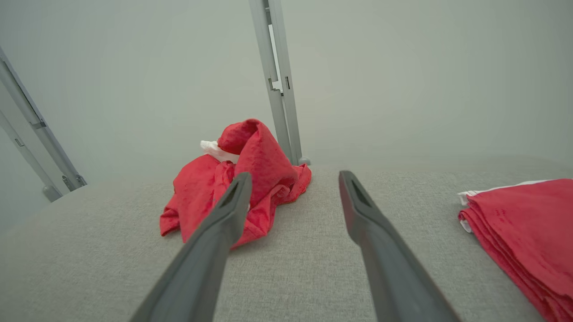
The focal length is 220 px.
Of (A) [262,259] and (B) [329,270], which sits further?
(A) [262,259]

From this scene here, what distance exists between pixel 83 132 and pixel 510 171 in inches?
51.39

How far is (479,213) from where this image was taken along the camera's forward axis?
0.748 feet

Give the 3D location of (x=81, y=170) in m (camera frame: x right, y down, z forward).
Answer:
(-0.950, 0.048, 0.991)

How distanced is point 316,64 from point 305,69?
0.032 metres

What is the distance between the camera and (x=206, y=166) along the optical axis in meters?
0.283

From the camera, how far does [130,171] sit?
929 millimetres

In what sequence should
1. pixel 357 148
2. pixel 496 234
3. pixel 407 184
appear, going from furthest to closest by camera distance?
pixel 357 148 → pixel 407 184 → pixel 496 234

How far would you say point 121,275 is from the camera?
257mm

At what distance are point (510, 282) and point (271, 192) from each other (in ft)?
0.811

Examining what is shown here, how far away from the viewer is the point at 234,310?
0.667 feet

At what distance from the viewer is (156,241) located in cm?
29.9

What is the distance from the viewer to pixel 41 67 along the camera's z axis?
0.767m

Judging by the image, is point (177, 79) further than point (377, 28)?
Yes

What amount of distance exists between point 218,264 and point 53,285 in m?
0.352

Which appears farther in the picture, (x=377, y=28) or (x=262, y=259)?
(x=377, y=28)

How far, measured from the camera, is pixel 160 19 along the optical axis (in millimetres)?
626

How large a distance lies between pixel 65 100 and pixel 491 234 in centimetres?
125.9

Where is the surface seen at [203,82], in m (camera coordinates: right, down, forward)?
(-0.260, -0.246, 0.694)

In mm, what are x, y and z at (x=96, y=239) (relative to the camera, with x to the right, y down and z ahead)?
(-287, 120, 325)

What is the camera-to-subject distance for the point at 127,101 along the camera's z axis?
2.535ft

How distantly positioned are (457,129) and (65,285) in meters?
0.869

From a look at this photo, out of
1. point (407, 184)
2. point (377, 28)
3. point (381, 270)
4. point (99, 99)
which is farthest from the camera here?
point (99, 99)
